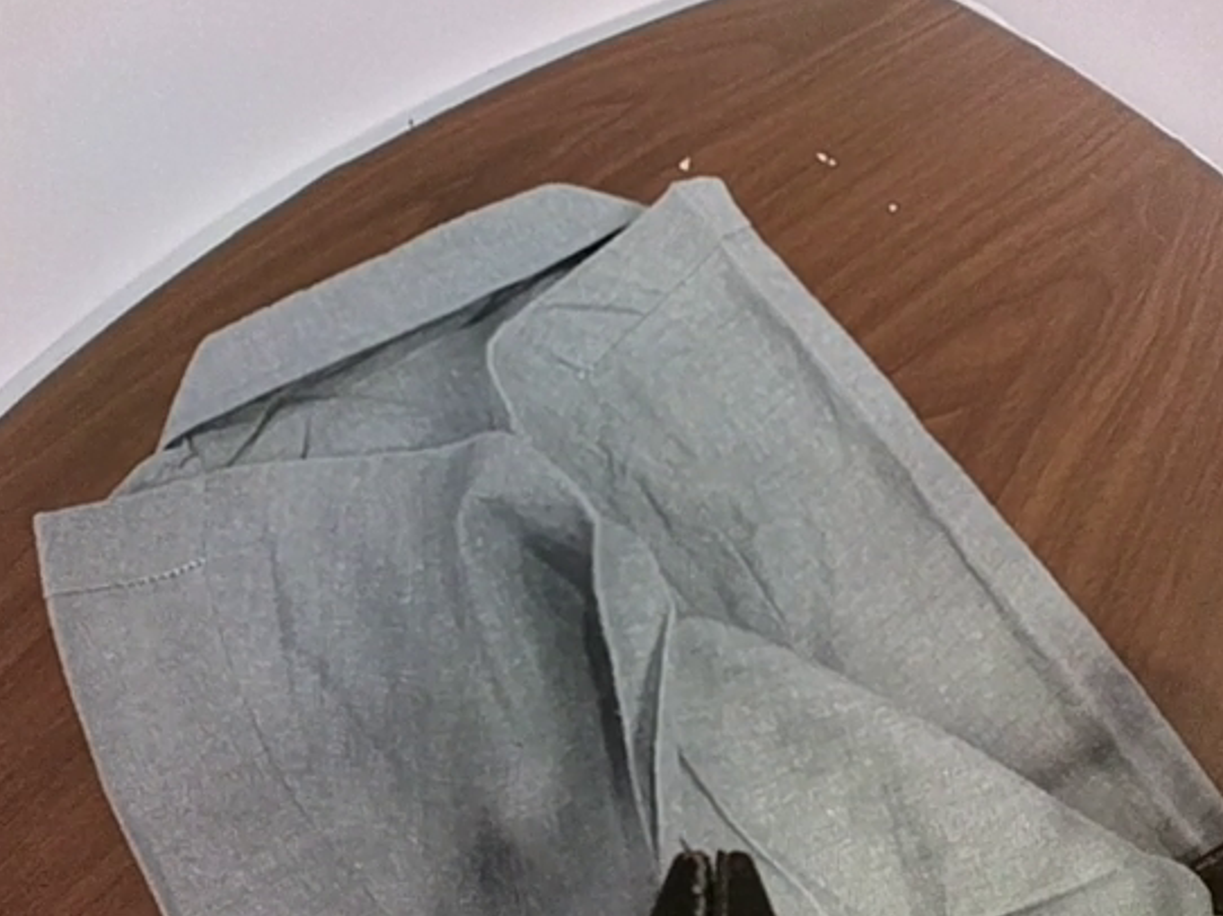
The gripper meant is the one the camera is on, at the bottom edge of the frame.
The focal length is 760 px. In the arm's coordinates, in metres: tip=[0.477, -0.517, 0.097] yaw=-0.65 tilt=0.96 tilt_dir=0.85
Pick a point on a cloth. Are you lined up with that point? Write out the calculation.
Cloth: at (538, 565)
Where the gripper would land if lowered vertically: (677, 890)
Error right in the image: about -0.035 m
Error up in the image: about 0.071 m
Image right, in the arm's axes = (cos(yaw), sin(yaw)) = (cos(-0.65), sin(-0.65)) = (0.796, -0.605)
Image up, in the arm's axes = (-sin(yaw), cos(yaw)) = (0.605, 0.796)
Move = error right * image right + error up * image up = -0.035 * (0.796, -0.605) + 0.071 * (0.605, 0.796) = (0.015, 0.078) m
New position = tip + move = (0.477, -0.517) + (0.015, 0.078) = (0.492, -0.439) m
Distance to move = sqrt(0.015^2 + 0.078^2) = 0.079 m
Lined up (within 0.02 m)? 0.079 >= 0.02, so no
